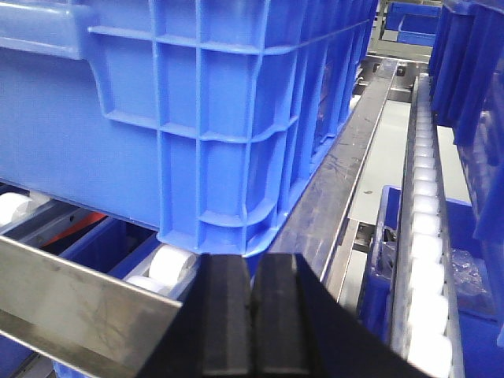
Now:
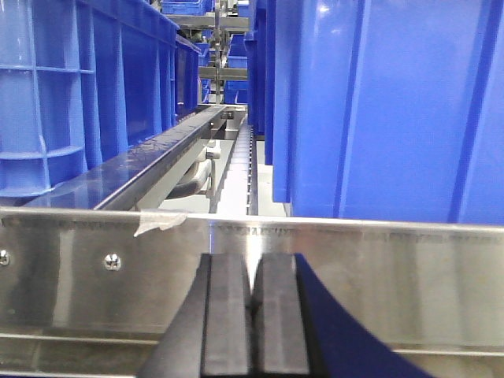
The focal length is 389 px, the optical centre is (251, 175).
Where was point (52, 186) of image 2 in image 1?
[246, 247]
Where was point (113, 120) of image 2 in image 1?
[300, 145]
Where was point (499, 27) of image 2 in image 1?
out of view
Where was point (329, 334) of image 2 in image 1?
on the gripper
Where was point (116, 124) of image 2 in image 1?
[302, 147]
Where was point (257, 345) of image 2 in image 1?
on the gripper
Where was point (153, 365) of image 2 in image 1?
on the gripper
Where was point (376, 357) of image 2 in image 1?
on the gripper
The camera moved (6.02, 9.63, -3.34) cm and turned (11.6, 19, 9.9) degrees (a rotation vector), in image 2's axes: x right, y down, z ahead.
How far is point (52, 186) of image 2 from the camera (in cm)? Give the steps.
Same point in image 1: (246, 247)
Lens distortion: small
Without the rotation = (246, 247) rotated by (-11.6, -19, -9.9) degrees = (129, 352)
Shift in y = 352 - 186 = 166 px
Pixels from centre = 352 - 175 = 177 px
Depth = (focal length · move down - pixels from centre · move ahead) / shift = (389 · 9.63 - 177 · (-3.34)) / 166 = (3746.07 - (-591.18)) / 166 = 4337.25 / 166 = 26.1 cm
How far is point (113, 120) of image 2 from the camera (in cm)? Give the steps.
Same point in image 1: (300, 145)
Lens distortion: small
Without the rotation = (300, 145) rotated by (-11.6, -19, -9.9) degrees = (171, 228)
Shift in y = 228 - 120 = 108 px
Pixels from centre = 228 - 175 = 53 px
Depth = (focal length · move down - pixels from centre · move ahead) / shift = (389 · 9.63 - 53 · (-3.34)) / 108 = (3746.07 - (-177.02)) / 108 = 3923.09 / 108 = 36.3 cm
